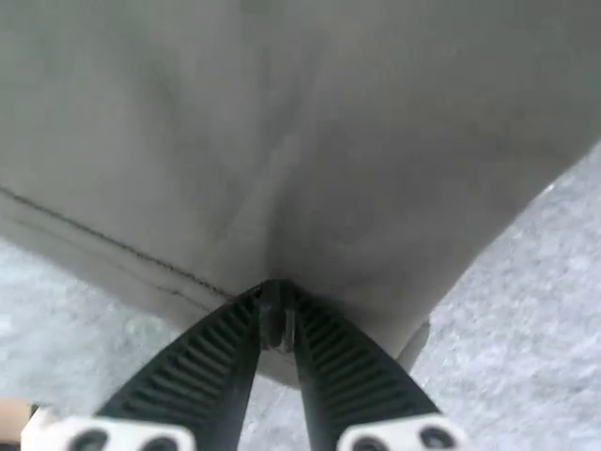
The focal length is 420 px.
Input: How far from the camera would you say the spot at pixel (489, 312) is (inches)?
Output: approx. 6.6 in
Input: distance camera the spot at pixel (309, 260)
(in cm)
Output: approx. 14.1 cm
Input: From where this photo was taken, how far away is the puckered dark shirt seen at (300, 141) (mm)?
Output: approx. 129 mm
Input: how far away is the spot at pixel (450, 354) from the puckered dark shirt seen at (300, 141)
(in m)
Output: approx. 0.115 m
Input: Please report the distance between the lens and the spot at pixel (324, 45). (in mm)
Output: approx. 117 mm
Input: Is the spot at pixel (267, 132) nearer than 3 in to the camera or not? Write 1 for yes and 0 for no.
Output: 0
